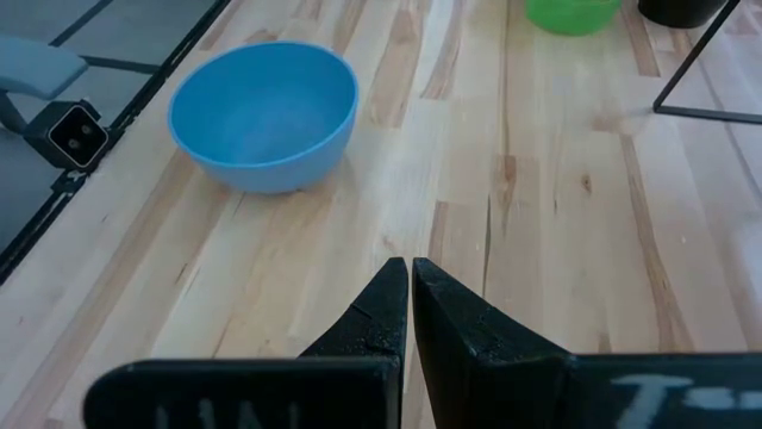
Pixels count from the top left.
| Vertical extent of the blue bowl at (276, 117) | 7 cm |
